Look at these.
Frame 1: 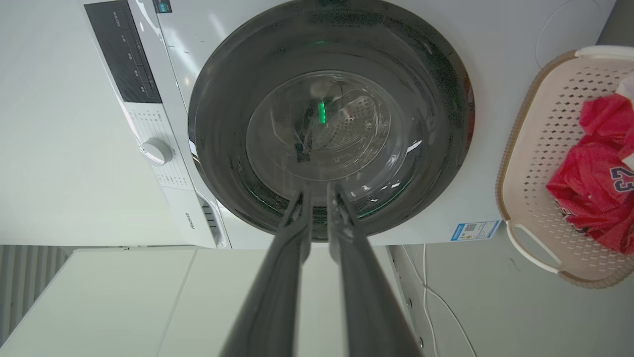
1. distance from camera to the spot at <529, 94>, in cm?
40.4
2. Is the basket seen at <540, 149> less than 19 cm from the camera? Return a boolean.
false
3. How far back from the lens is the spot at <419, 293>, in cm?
119.4
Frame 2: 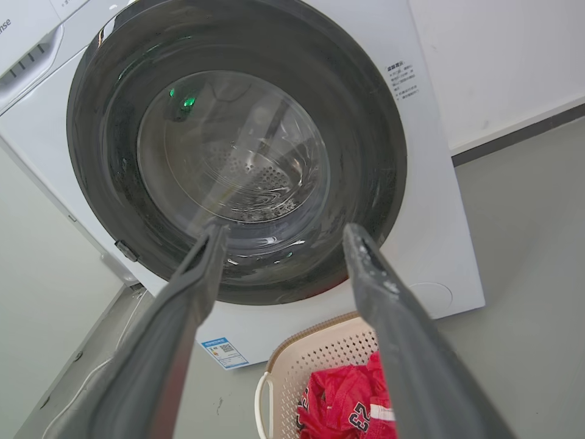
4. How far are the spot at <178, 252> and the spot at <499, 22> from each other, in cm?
103.0
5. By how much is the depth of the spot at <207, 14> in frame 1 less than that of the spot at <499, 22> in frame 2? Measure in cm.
45.9
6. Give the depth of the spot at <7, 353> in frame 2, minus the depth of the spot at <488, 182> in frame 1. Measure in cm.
39.3
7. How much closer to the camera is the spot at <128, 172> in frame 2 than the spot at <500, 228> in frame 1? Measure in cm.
19.0
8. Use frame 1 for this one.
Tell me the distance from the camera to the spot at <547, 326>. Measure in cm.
52.1
